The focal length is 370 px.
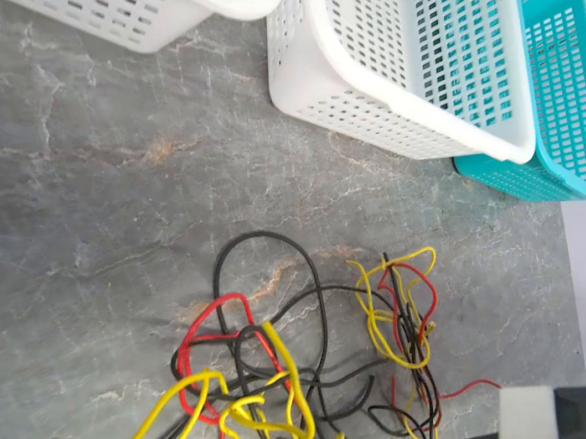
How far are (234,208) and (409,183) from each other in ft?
0.70

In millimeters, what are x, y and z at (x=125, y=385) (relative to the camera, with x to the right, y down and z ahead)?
(-94, 88, 204)

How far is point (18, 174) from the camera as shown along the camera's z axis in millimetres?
201

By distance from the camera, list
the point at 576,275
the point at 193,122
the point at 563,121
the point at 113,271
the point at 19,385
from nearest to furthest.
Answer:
the point at 19,385 → the point at 113,271 → the point at 193,122 → the point at 563,121 → the point at 576,275

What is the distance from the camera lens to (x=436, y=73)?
418 millimetres

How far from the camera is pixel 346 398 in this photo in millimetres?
289

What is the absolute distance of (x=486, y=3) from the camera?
39.7 cm

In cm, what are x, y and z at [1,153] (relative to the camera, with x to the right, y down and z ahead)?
(-15.1, -3.1, 19.9)

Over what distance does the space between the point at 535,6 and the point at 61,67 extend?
67.4cm

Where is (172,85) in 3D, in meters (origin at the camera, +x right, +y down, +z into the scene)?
(-0.082, -0.084, 0.266)

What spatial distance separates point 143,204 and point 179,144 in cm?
4.8

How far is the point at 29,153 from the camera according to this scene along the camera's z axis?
0.21m

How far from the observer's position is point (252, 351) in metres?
0.25

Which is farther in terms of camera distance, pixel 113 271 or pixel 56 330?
pixel 113 271

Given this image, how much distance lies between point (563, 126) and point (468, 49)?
0.27 meters

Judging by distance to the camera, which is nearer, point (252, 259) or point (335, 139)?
point (252, 259)

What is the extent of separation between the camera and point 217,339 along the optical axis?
239 millimetres

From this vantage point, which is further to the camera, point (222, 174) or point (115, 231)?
point (222, 174)

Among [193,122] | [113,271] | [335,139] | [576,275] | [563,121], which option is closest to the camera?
[113,271]

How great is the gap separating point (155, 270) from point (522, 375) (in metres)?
0.47

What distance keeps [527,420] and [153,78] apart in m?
0.27

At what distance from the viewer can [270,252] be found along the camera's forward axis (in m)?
0.28

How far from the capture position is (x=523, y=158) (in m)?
0.33
